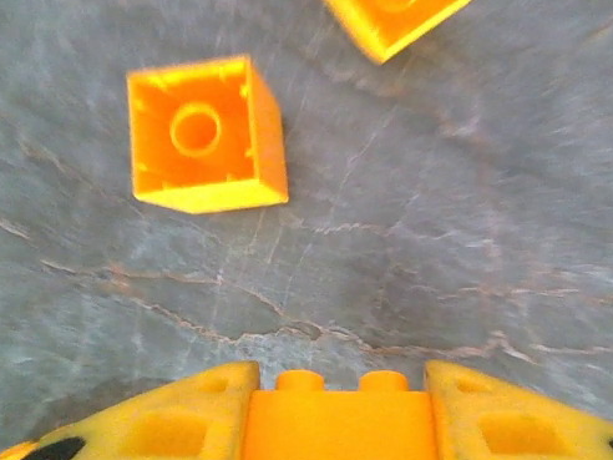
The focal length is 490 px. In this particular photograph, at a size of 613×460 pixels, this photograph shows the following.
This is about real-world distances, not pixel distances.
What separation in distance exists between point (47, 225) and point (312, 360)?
101mm

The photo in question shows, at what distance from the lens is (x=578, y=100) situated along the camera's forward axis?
0.481ft

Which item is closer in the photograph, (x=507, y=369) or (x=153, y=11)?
(x=507, y=369)

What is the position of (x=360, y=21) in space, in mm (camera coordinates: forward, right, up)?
(136, 16, 60)

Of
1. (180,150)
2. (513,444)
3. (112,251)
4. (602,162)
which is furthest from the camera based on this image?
(112,251)

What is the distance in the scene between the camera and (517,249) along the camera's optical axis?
0.483 ft

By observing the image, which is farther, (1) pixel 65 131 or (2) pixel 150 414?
(1) pixel 65 131

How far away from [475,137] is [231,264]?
8.9 cm

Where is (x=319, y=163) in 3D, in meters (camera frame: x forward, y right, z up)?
(0.159, 0.004, 0.022)

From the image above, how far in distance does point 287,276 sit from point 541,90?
0.101m

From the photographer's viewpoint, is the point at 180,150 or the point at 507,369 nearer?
the point at 180,150

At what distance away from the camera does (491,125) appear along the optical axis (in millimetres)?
151

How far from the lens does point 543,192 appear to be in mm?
147

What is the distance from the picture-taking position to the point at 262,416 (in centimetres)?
8.2

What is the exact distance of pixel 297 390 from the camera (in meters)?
0.086

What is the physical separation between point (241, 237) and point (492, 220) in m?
0.081

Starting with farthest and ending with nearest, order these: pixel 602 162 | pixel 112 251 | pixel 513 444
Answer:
pixel 112 251 → pixel 602 162 → pixel 513 444

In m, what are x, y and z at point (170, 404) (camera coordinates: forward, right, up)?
(0.076, -0.020, -0.026)

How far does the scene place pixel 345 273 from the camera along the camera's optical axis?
0.155 m

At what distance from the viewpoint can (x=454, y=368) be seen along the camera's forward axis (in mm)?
85

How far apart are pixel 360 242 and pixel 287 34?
0.246 ft

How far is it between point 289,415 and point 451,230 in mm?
89

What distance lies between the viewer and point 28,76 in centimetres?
17.7
